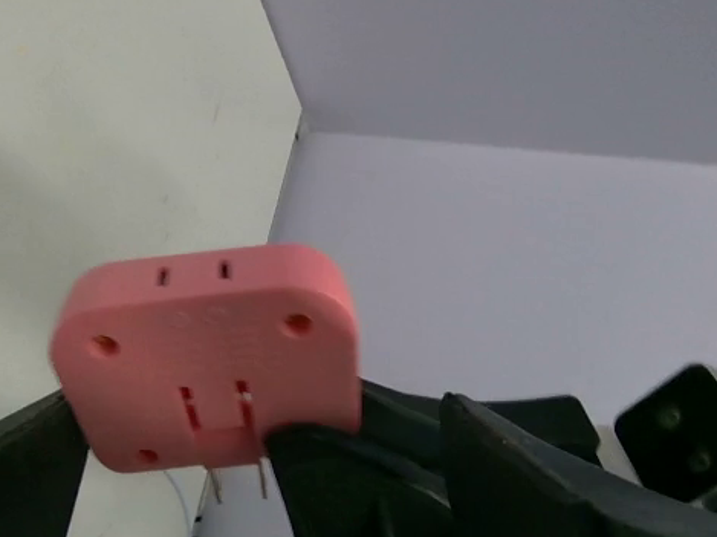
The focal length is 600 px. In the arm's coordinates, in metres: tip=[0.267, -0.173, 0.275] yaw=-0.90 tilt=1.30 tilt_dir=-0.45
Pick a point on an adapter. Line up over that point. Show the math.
Adapter: pixel (201, 351)
Where the gripper would land: (266, 402)
Error right in the image ≈ -0.022 m
Error up in the image ≈ 0.024 m
Image right, in the arm's axes = (cos(yaw), sin(yaw)) = (cos(-0.90), sin(-0.90)) = (0.622, -0.783)
Image up, in the arm's axes = (-sin(yaw), cos(yaw)) = (0.783, 0.622)
Move = error right * image right + error up * image up = -0.022 * (0.622, -0.783) + 0.024 * (0.783, 0.622) = (0.005, 0.032) m
New position = tip + move = (0.267, -0.173) + (0.005, 0.032) = (0.272, -0.141) m
Length of the move = sqrt(0.005^2 + 0.032^2) = 0.032 m
Lined up before the move (within 0.02 m)? 0.032 >= 0.02, so no
